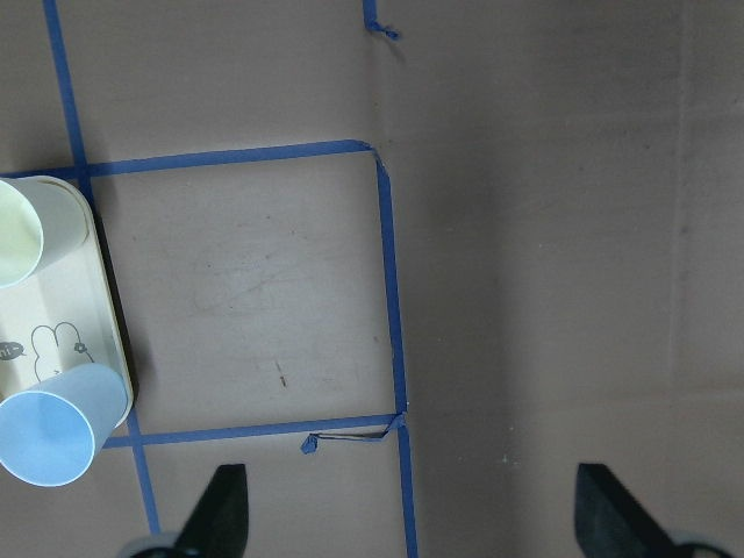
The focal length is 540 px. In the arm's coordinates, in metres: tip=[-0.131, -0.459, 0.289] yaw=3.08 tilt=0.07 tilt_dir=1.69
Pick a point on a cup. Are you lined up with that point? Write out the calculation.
Cup: at (58, 423)
Where the gripper would land: (387, 286)
Offset right in the picture ≈ -0.278 m
Offset up in the picture ≈ -0.105 m
Picture right, in the arm's axes = (cos(yaw), sin(yaw)) = (cos(3.08), sin(3.08)) = (-0.998, 0.062)
Picture up, in the arm's axes = (-sin(yaw), cos(yaw)) = (-0.062, -0.998)
Move = offset right × picture right + offset up × picture up = -0.278 × (-0.998, 0.062) + (-0.105) × (-0.062, -0.998) = (0.284, 0.088) m
Goal = tip + move = (-0.131, -0.459) + (0.284, 0.088) = (0.153, -0.371) m
Distance to move = √(0.284² + 0.088²) = 0.297 m
Lined up (within 0.02 m)? 0.297 ≥ 0.02, so no
